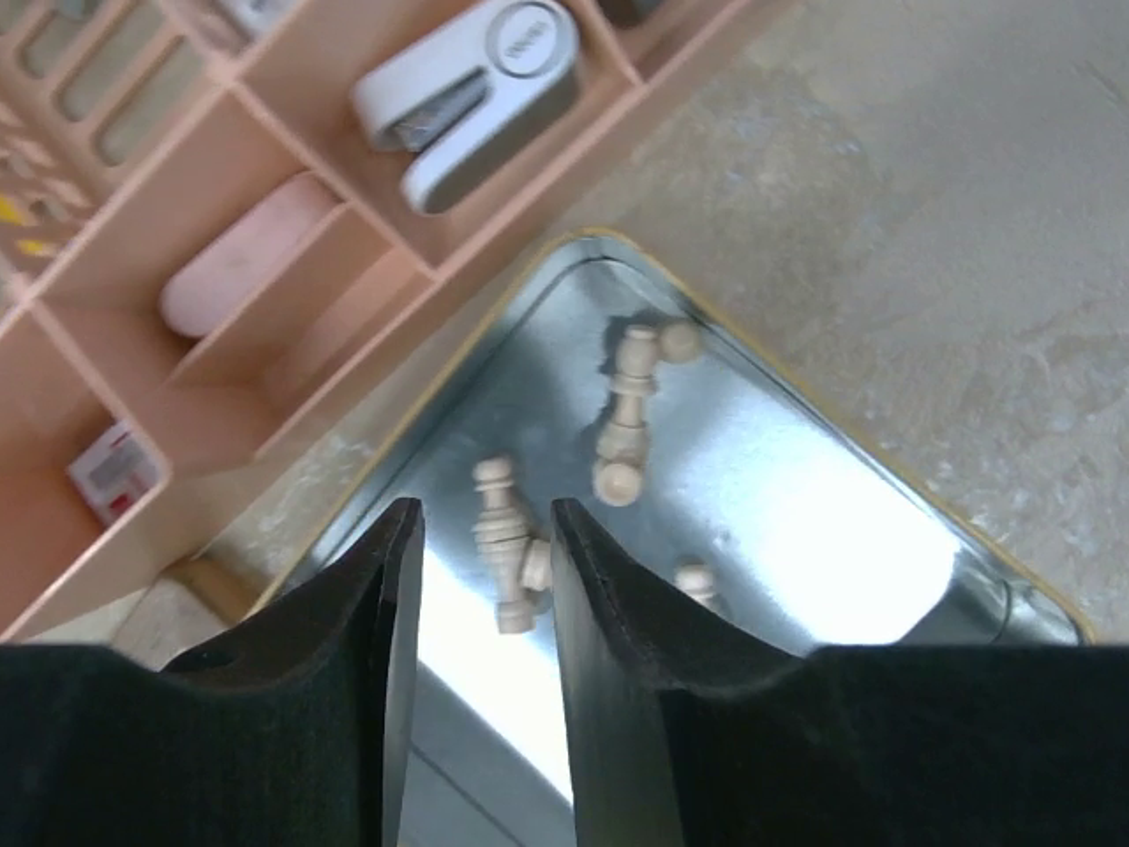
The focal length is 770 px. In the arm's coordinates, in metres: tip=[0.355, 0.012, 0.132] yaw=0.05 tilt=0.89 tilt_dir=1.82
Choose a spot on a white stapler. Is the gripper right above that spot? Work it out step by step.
White stapler: at (477, 87)
Going straight down, the gripper lands at: (568, 469)
Gap right in the picture: about -0.020 m
Gap up in the picture: about 0.110 m
Picture right, in the arm's axes = (cos(yaw), sin(yaw)) = (cos(0.05), sin(0.05)) = (0.999, 0.050)
Picture up, in the arm's axes = (-sin(yaw), cos(yaw)) = (-0.050, 0.999)
Move = gap right * picture right + gap up * picture up = -0.020 * (0.999, 0.050) + 0.110 * (-0.050, 0.999) = (-0.025, 0.109) m
Target = tip + move = (0.355, 0.012) + (-0.025, 0.109) = (0.330, 0.121) m
Distance to move = sqrt((-0.025)^2 + 0.109^2) = 0.112 m
Lined up (within 0.02 m)? 0.112 >= 0.02, so no
